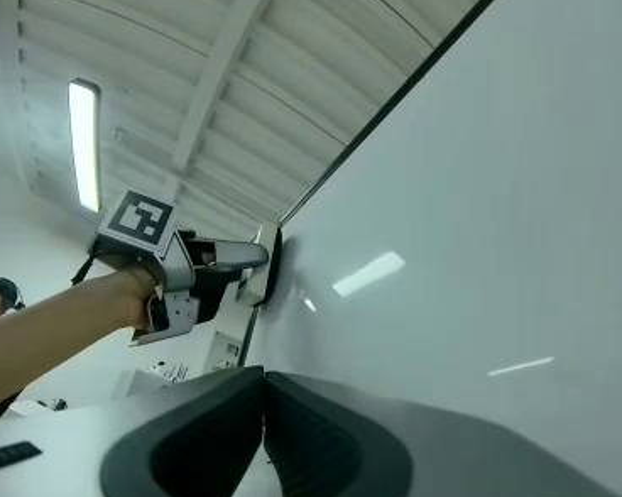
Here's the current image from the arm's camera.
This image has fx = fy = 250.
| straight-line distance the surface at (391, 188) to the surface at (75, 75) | 2.176 m |
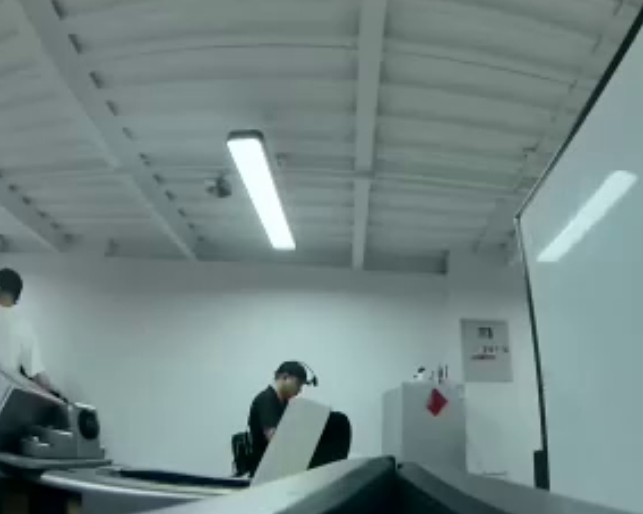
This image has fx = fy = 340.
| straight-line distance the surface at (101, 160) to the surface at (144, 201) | 0.475 m |
